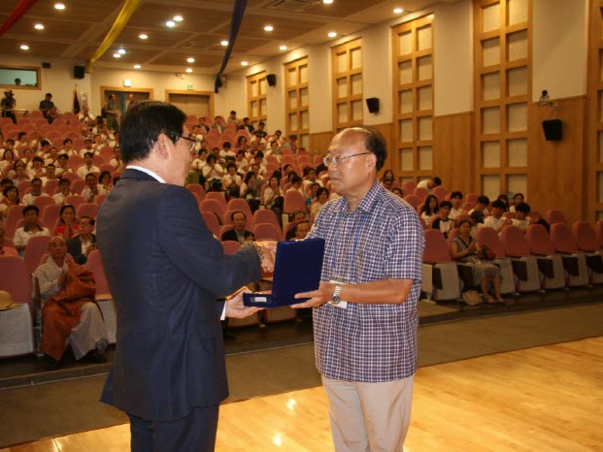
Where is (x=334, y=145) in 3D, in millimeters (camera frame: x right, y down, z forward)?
(108, -262, 1929)

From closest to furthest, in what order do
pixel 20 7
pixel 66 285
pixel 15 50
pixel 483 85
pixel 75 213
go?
pixel 66 285 < pixel 75 213 < pixel 20 7 < pixel 483 85 < pixel 15 50

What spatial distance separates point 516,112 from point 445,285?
5473mm

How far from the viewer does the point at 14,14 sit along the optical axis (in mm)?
9035

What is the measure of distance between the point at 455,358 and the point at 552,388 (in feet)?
2.81

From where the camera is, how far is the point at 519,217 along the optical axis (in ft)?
26.5

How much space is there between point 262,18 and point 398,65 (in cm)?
315

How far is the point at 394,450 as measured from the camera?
74.4 inches

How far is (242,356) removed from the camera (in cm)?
478

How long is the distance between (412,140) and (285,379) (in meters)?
9.53

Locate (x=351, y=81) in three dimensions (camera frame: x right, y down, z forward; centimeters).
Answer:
(125, -357, 1459)

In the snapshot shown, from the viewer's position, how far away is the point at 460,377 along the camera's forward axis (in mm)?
4139

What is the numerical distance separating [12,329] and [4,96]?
14686 millimetres

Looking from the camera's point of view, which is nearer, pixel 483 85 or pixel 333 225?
pixel 333 225

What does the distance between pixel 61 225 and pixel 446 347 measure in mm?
3986

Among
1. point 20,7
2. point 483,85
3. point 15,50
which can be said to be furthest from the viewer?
point 15,50

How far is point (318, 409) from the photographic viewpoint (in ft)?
11.7

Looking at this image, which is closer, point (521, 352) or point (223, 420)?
point (223, 420)

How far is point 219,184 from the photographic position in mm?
9434

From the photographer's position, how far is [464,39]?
1132 centimetres

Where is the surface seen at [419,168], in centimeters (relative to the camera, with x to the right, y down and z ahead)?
(256, -125, 1279)

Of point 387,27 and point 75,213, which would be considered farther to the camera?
point 387,27

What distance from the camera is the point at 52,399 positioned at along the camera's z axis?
12.6ft
